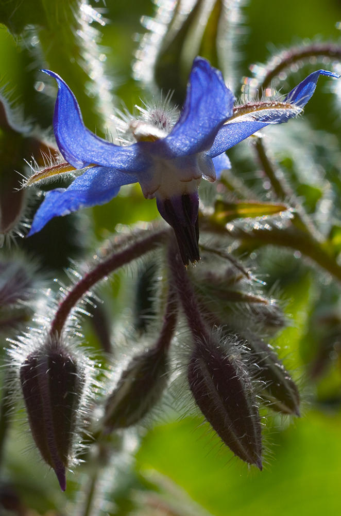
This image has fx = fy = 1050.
### What is the real-world size of the blue flower @ (161, 150) at its longest? Tell me briefly.
I'd guess 0.027 m.

### Estimate the distance from the camera to the blue petal @ (81, 194). Tell me briefly.
The depth is 0.088 m.

### Please tell me the depth of the black stamen cone as seen from the camera. Tell me briefly.
Looks like 0.089 m.

